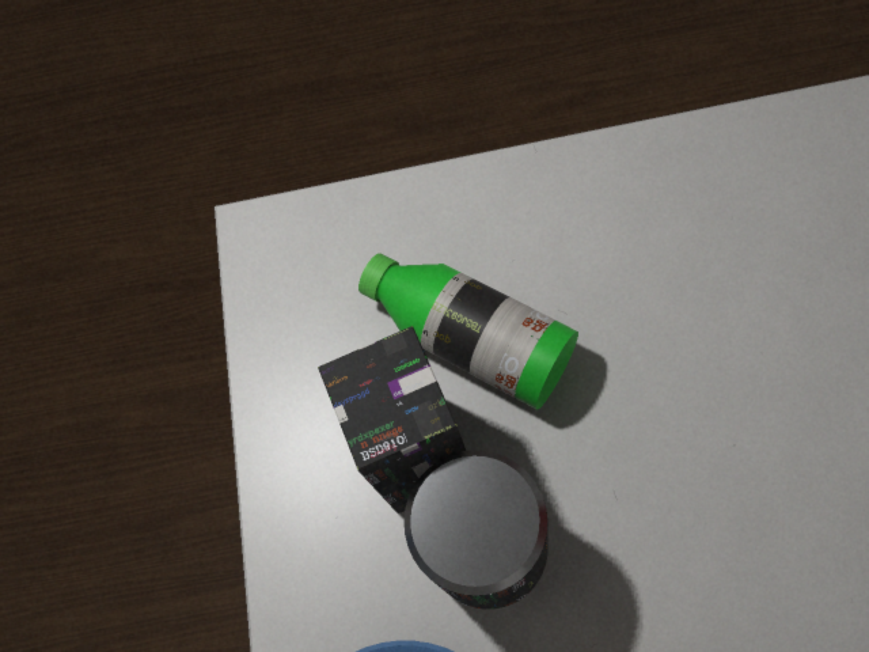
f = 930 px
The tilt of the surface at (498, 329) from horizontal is 4°.
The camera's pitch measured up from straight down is 22°.
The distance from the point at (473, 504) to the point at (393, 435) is 55 millimeters.
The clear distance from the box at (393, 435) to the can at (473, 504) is 5 millimeters.
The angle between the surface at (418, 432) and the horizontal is 1°.
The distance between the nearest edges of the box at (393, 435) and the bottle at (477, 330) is 17 millimeters.
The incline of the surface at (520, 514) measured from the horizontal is 0°.
